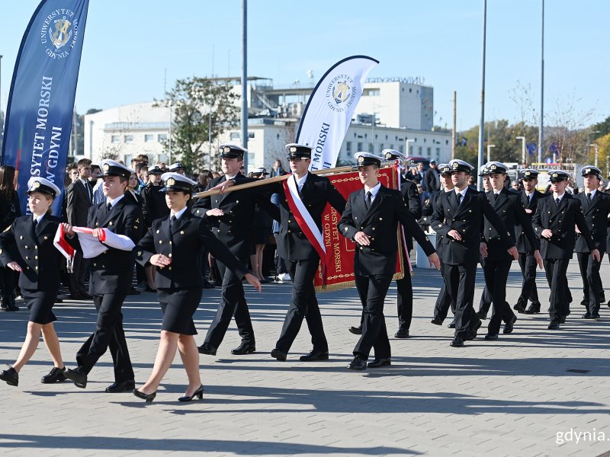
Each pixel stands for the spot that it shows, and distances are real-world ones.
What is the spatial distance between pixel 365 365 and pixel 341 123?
7643mm

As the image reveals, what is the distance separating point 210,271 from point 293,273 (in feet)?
24.1

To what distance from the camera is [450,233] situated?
10805mm

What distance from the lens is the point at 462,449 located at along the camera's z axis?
643 centimetres

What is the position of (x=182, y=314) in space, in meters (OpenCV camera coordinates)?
(-0.96, 0.68, 7.43)

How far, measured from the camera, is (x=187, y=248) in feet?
24.7

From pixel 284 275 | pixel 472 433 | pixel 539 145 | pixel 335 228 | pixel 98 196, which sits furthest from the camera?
pixel 539 145

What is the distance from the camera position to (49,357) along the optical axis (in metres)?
9.44

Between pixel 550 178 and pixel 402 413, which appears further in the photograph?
pixel 550 178

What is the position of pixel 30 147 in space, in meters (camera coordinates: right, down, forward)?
(-3.47, -1.02, 11.91)

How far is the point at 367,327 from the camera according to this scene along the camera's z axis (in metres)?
9.17

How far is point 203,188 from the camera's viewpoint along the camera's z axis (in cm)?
1651

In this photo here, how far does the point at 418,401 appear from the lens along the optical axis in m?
7.93

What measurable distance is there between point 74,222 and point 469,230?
19.8 ft

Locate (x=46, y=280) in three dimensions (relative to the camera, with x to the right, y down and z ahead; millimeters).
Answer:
(-2194, 443, 8005)

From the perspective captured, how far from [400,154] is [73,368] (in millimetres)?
5643

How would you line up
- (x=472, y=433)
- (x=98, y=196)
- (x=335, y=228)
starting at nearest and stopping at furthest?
(x=472, y=433) < (x=335, y=228) < (x=98, y=196)

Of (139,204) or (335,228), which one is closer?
(139,204)

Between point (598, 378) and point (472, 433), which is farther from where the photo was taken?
point (598, 378)

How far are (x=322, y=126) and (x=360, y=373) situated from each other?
7.66 m

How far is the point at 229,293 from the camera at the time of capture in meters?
9.68

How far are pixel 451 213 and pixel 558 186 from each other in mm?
2421

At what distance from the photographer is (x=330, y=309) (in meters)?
13.9
